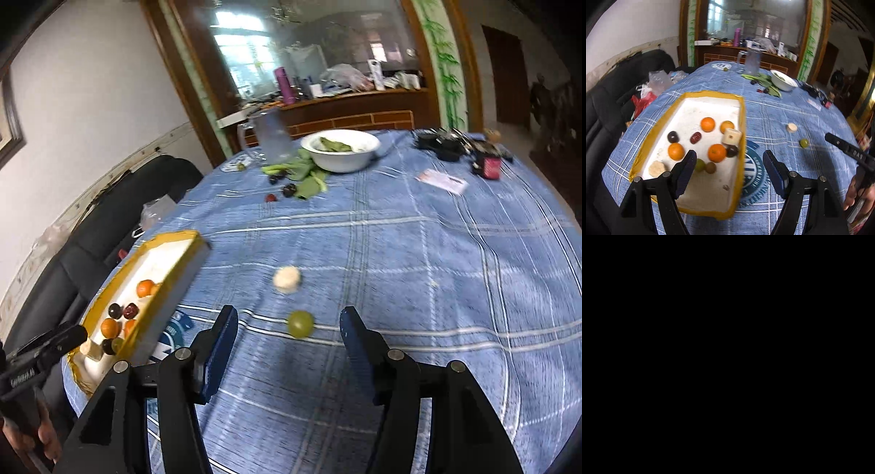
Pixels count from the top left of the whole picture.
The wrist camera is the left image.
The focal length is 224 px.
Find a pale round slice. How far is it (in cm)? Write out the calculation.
Location: (288, 279)
Opposite edges: (286, 266), (286, 293)
Span in pixels = 293 - 266 = 27 px
Physical span ≈ 3.0 cm
Depth = focal length × physical span / span in pixels = 224 × 3.0 / 27 = 24.9 cm
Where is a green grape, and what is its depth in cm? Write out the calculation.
Location: (301, 323)
Opposite edges: (286, 324), (314, 324)
Span in pixels = 314 - 286 = 28 px
Physical span ≈ 2.5 cm
Depth = focal length × physical span / span in pixels = 224 × 2.5 / 28 = 20.0 cm
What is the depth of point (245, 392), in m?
0.17
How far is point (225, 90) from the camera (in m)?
1.15
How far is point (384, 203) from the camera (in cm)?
29.2
